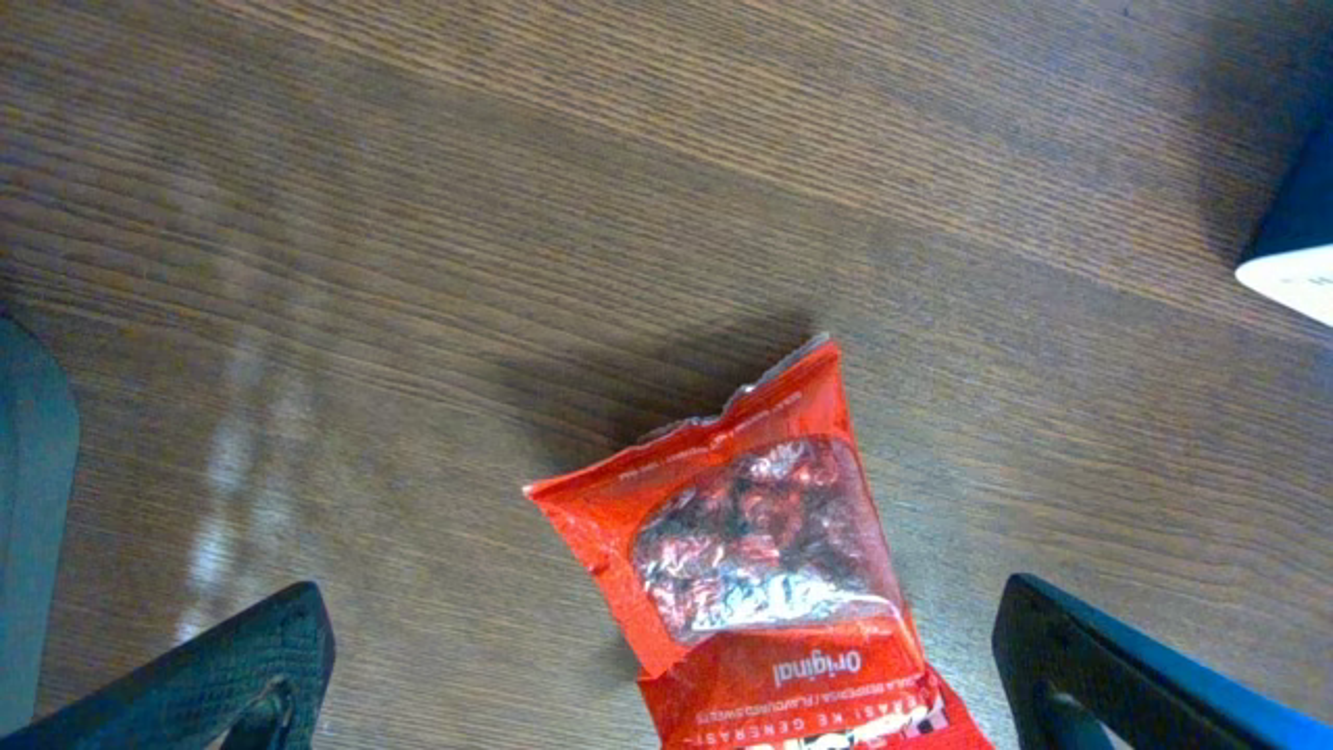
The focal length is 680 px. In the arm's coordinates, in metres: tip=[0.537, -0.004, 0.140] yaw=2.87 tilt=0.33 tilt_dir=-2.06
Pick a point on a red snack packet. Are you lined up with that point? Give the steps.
Red snack packet: pixel (715, 523)
Where the gripper would land: (635, 416)
Gap right in the image ~ 0.025 m
Gap up in the image ~ -0.028 m
Image right, in the arm's axes = (cos(yaw), sin(yaw)) = (cos(2.87), sin(2.87)) = (-0.963, 0.268)
Image up, in the arm's axes = (-sin(yaw), cos(yaw)) = (-0.268, -0.963)
Move = gap right * image right + gap up * image up = 0.025 * (-0.963, 0.268) + (-0.028) * (-0.268, -0.963) = (-0.017, 0.034) m
Goal = tip + move = (0.537, -0.004) + (-0.017, 0.034) = (0.520, 0.030) m
Distance to move = sqrt((-0.017)**2 + 0.034**2) = 0.038 m
Lined up (within 0.02 m)? 0.038 >= 0.02, so no
